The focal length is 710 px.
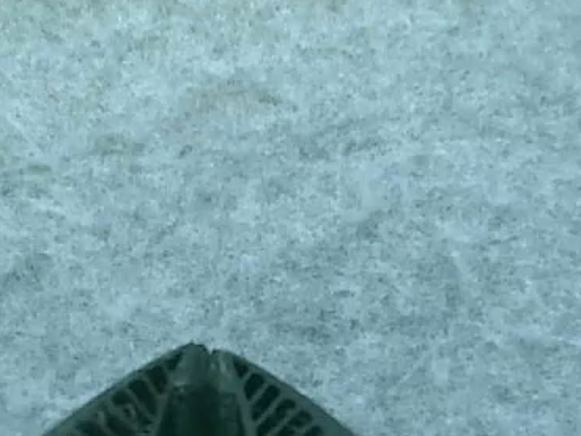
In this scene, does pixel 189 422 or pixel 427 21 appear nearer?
pixel 189 422

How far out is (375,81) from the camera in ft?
0.580

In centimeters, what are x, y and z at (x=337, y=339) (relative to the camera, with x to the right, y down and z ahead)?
(1.0, 2.7, 15.8)

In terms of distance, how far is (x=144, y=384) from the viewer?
0.113 meters

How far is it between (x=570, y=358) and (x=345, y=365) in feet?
0.162

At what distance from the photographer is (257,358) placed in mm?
156

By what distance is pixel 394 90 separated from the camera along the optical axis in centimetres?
17.6

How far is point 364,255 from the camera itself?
16.3cm

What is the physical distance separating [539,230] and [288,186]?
5.8cm

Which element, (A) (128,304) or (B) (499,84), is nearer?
(A) (128,304)

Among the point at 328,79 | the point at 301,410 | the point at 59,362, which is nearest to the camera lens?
the point at 301,410

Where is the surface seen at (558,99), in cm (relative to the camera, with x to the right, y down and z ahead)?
(6.5, -2.9, 17.8)

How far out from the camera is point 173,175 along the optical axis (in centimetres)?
16.7

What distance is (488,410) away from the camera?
0.156m

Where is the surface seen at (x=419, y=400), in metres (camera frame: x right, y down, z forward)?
(0.028, 0.040, 0.156)

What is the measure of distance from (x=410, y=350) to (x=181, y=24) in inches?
3.82

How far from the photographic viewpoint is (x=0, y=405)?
15.1 cm

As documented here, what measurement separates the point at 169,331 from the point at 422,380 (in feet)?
0.187

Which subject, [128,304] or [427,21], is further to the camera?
[427,21]

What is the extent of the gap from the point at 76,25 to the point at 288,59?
2.13 inches

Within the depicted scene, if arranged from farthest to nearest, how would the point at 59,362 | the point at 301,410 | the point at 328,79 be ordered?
1. the point at 328,79
2. the point at 59,362
3. the point at 301,410

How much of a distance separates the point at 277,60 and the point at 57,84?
0.179 feet

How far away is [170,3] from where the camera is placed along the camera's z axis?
0.591 ft
